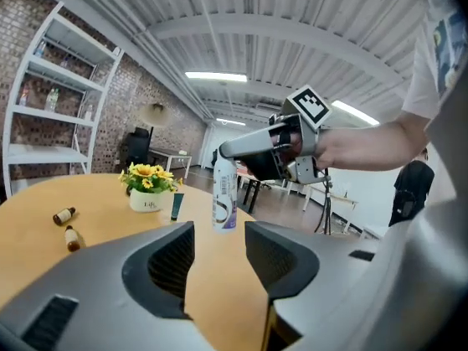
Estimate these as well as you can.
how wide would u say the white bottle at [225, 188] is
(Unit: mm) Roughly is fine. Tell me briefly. 32 millimeters
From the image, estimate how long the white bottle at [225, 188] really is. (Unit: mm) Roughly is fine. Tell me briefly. around 106 millimeters
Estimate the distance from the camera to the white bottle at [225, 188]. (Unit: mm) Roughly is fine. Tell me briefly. It's about 175 millimeters away.
